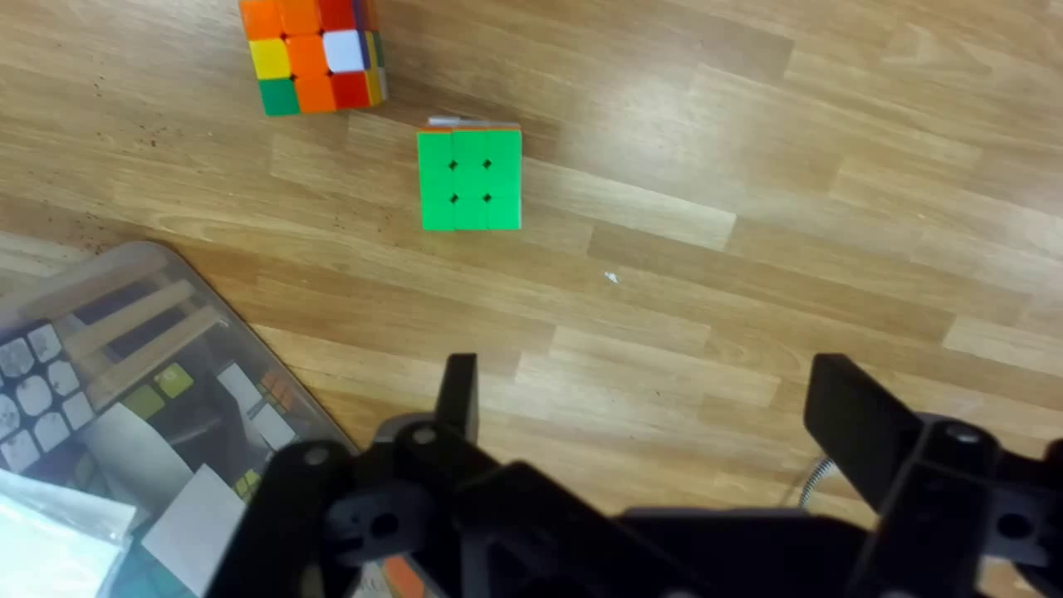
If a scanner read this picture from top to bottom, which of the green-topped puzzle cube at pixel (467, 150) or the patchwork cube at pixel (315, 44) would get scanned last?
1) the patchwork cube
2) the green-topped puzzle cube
2) the green-topped puzzle cube

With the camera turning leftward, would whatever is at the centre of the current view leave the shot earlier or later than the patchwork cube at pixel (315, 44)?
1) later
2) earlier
2) earlier

